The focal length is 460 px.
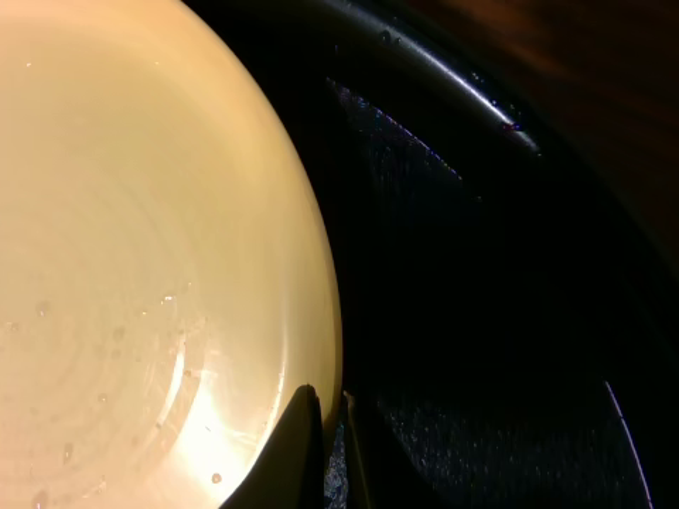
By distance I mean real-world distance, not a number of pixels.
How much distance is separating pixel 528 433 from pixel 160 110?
0.384 feet

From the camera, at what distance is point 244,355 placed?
0.353 feet

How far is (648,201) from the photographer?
0.361ft

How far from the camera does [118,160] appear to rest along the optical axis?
113 millimetres

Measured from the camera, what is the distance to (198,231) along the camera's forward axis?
11.0 centimetres

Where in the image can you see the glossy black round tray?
(508, 284)

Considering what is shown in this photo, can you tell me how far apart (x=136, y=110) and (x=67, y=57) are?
0.023 m

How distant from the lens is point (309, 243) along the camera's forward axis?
4.04 inches

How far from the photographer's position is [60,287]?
116 mm

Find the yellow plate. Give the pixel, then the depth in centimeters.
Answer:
[85, 241], 11.5 centimeters

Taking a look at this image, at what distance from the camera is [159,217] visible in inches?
4.40

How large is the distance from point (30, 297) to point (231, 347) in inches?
2.25

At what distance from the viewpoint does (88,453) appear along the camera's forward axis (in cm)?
11.5

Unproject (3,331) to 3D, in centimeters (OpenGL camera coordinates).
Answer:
(-8.9, -2.1, -11.7)

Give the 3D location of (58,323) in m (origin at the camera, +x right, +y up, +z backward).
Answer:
(-0.073, -0.018, -0.116)

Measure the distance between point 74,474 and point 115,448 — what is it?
1.4 centimetres
